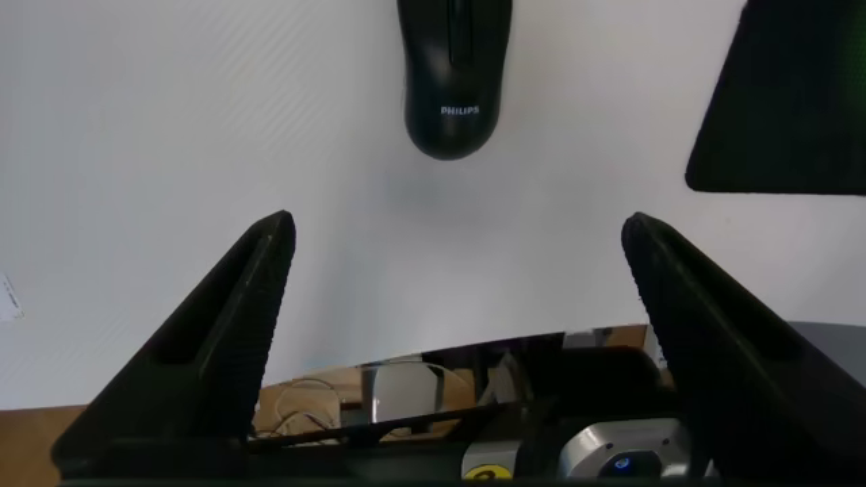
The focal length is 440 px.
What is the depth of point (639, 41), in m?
0.26
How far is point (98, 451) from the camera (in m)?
0.06
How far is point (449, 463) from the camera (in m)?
0.41
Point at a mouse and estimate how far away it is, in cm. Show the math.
Pixel: (455, 31)
Edge pixels: (405, 79), (501, 79)
Size in the image = 501 - 405 = 96 px
Actual size ~ 5.1 cm
Depth = focal length * actual size / size in the image = 440 * 5.1 / 96 = 23.4 cm
